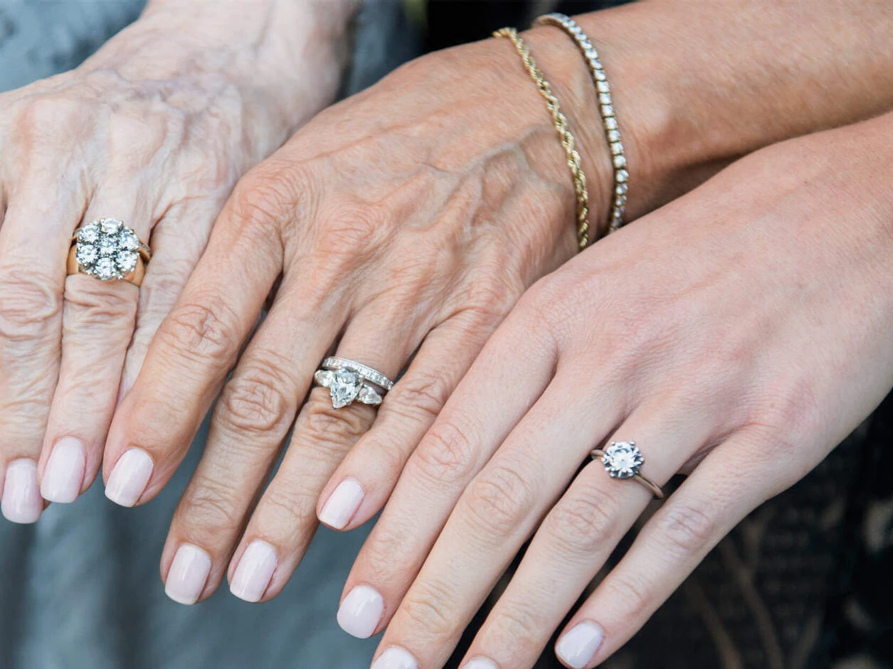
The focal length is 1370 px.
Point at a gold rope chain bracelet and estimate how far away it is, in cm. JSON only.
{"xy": [560, 129], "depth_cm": 36.6}
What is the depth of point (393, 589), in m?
0.330
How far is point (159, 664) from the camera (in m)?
0.460
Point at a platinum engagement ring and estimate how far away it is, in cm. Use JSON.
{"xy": [351, 382], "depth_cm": 33.6}
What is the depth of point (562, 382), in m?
0.325
